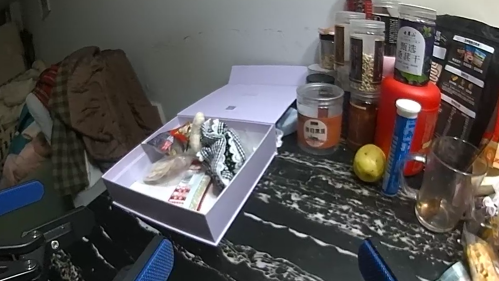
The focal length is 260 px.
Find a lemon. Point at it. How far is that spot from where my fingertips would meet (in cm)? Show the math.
Where the fingertips would meet: pixel (268, 237), depth ≈ 12.9 cm
Lemon: pixel (369, 158), depth ≈ 36.4 cm
Forward = object depth − fingertip depth = 36.4 − 12.9 = 23.5 cm
Right of the fingertips ≈ 15.3 cm
Down from the fingertips ≈ -4.8 cm
Straight-line distance = √(forward² + right² + down²) = √(23.5² + 15.3² + (-4.8)²) = 28.4 cm
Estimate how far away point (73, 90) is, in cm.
66.5
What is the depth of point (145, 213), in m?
0.357
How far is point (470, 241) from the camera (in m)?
0.229
